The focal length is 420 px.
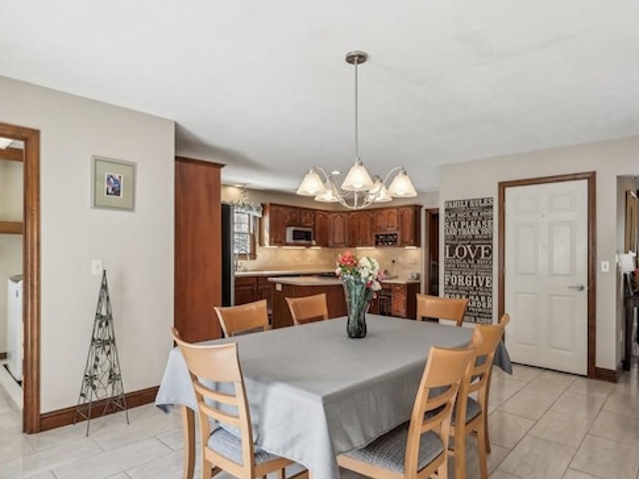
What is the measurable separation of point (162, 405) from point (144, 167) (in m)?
2.09

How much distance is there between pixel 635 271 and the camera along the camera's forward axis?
185 inches

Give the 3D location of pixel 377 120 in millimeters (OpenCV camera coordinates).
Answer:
(506, -1030, 3660)

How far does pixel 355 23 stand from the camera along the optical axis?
212cm

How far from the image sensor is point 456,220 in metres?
5.16

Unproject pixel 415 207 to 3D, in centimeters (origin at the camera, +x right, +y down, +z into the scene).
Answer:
(182, -60, 790)

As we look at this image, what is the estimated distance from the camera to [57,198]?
9.92 feet

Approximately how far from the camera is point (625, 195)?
458 cm

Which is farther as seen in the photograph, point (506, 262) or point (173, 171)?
point (506, 262)

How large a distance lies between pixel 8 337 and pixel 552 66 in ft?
18.0

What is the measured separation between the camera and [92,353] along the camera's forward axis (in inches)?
125

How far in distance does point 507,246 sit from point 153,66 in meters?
3.99

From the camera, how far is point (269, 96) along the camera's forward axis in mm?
3124

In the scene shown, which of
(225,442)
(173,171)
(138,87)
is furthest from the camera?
(173,171)

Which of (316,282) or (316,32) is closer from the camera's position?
(316,32)

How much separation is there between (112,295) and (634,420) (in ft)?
13.5

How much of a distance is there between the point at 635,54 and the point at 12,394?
5.16m

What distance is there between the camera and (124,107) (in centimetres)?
336

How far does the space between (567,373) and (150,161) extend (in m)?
4.59

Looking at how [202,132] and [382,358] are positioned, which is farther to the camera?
[202,132]

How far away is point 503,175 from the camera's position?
481 centimetres

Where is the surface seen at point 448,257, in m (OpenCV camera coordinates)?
(1.63, 0.23, 5.22)

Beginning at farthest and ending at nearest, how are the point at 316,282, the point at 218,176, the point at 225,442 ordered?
1. the point at 316,282
2. the point at 218,176
3. the point at 225,442
